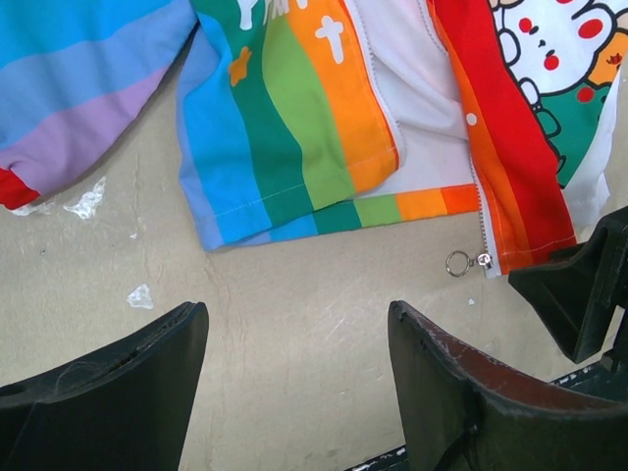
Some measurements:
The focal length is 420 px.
(1) For the surface at (442, 418) and the rainbow panel near (289, 117), whose distance to the camera is larger? Answer in JSON.
Solution: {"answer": "rainbow panel near (289, 117)"}
(2) Which is the more faraway one, the surface at (190, 107) or the surface at (407, 368)? Answer in JSON.
Solution: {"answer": "surface at (190, 107)"}
(3) Ranking the surface at (276, 222) and the surface at (222, 116) by distance from the camera, which comes out farther? Answer in JSON.
Solution: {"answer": "surface at (276, 222)"}
(4) How far from the camera would you say the surface at (143, 275) is (inches)? Answer in JSON.
Solution: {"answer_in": 11.1}
(5) what is distance between the surface at (533, 285) and the surface at (407, 368)
In inches, please. Answer in JSON.
Solution: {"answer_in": 8.2}
(6) Estimate the distance between the camera and the surface at (533, 285). In inches, please. Answer in JSON.
Solution: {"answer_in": 11.1}
(7) How much distance lies between the surface at (276, 222) and the rainbow panel near (289, 117), point to point (inches)? Answer in JSON.
Solution: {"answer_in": 2.8}
